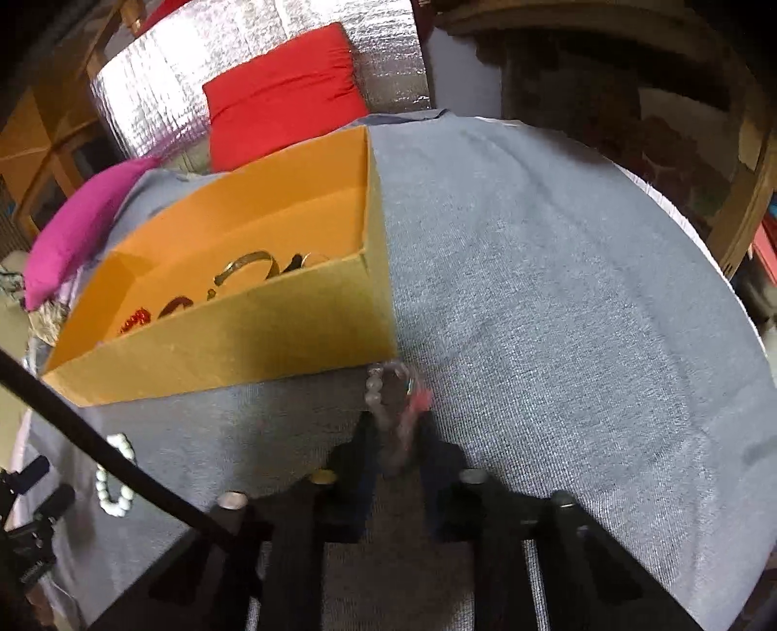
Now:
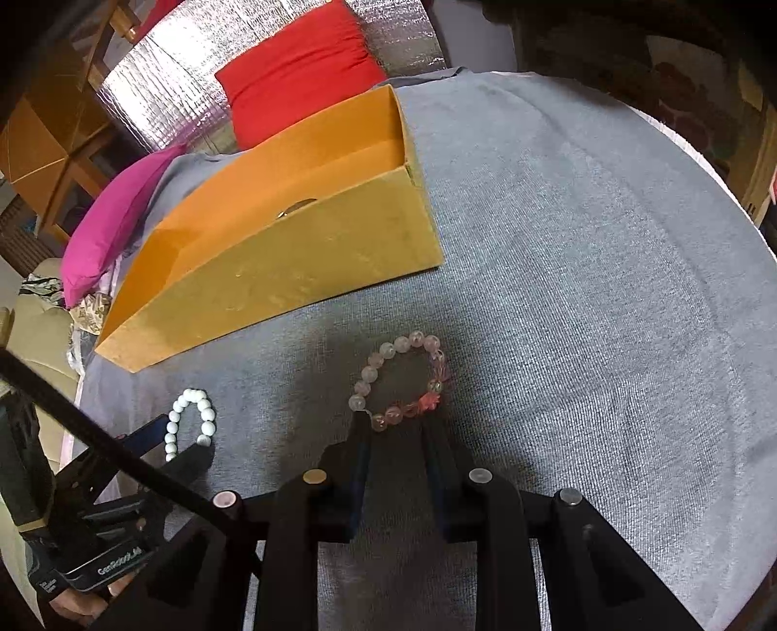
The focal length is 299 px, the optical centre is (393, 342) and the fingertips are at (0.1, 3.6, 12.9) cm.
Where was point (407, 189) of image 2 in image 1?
[358, 280]
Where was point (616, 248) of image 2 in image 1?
[594, 343]
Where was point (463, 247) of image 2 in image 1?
[422, 333]
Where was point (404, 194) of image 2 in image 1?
[354, 286]
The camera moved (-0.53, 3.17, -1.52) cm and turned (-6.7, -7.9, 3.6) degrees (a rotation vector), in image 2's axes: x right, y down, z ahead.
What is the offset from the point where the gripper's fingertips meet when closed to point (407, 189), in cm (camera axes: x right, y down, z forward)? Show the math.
Same point in image 1: (358, 280)
Lens distortion: too large to triangulate
Depth by eye ≈ 11.0 cm
Right of the camera ≈ 0.6 cm
Down from the camera ≈ -6.2 cm
From the fingertips = (right, down, depth) − fingertips = (0.6, -6.2, 11.0) − (0.1, 3.6, 12.9) = (0.5, -9.8, -1.9) cm
Would closing now pinch that exact spot? no
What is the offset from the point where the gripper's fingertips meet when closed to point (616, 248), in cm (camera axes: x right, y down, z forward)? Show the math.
Same point in image 1: (594, 343)
Lens distortion: too large to triangulate
Depth by eye ≈ 12.6 cm
Right of the camera ≈ 12.4 cm
Down from the camera ≈ -5.2 cm
From the fingertips = (right, down, depth) − fingertips = (12.4, -5.2, 12.6) − (0.1, 3.6, 12.9) = (12.3, -8.8, -0.3) cm
Would closing now pinch that exact spot? no
